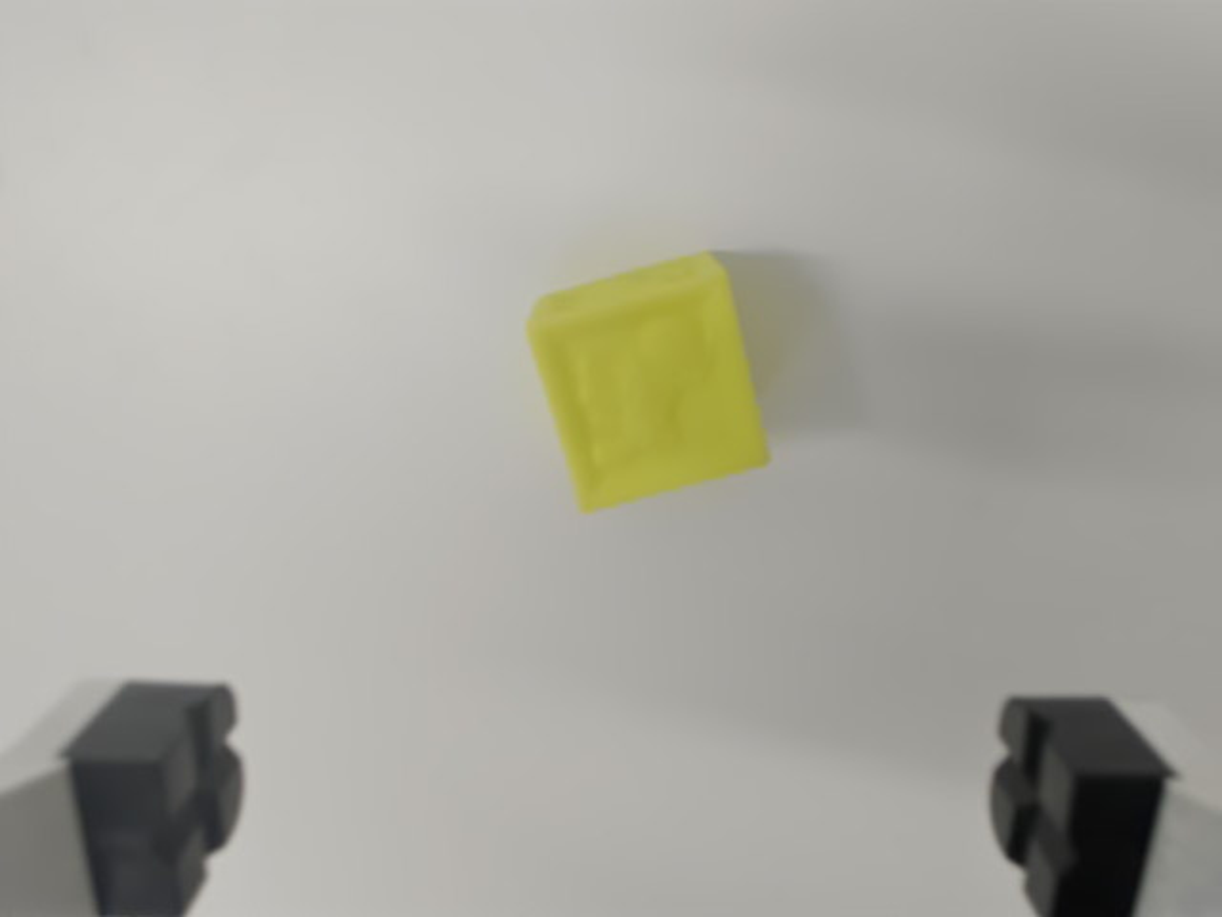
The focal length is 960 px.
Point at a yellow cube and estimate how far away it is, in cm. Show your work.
Position in the image: (638, 352)
Opposite edges: (552, 406), (744, 356)
Apparent size = sqrt((744 - 552)^2 + (406 - 356)^2) = 198 px
Actual size: about 5.2 cm
Depth = focal length * actual size / apparent size = 960 * 5.2 / 198 = 25.2 cm
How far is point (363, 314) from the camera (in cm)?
30.0
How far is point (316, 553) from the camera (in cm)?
32.1
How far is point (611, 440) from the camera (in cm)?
25.7
